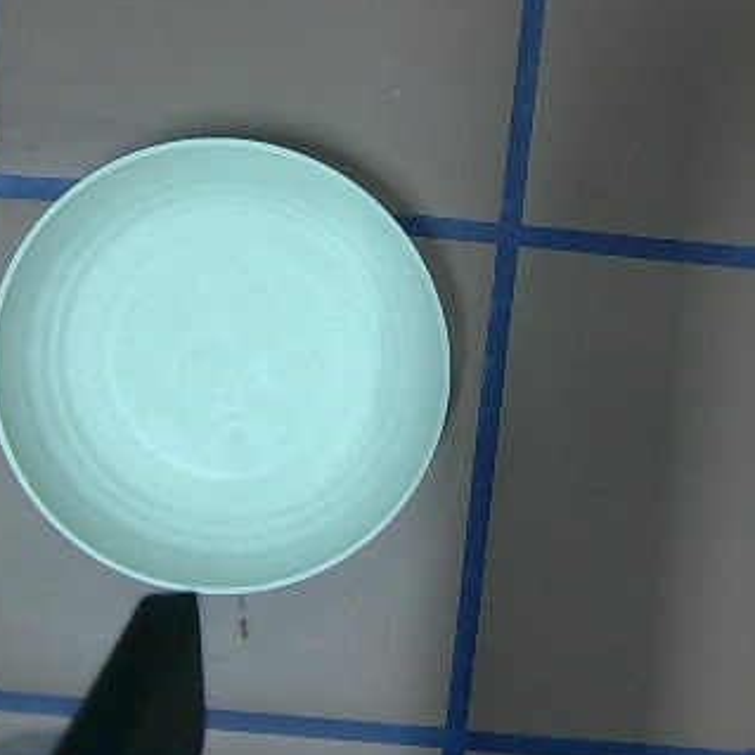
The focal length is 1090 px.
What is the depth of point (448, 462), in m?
0.510
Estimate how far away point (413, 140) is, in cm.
50.0
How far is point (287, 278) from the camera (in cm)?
49.9
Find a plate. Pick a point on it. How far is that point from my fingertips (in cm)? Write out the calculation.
Where the fingertips would meet: pixel (528, 614), depth ≈ 16.0 cm
Plate: pixel (218, 337), depth ≈ 50.0 cm
Forward = object depth - fingertip depth = 50.0 - 16.0 = 34.0 cm
Right of the fingertips ≈ -11.7 cm
Down from the fingertips ≈ -0.3 cm
Straight-line distance = √(forward² + right² + down²) = √(34.0² + (-11.7)² + (-0.3)²) = 36.0 cm
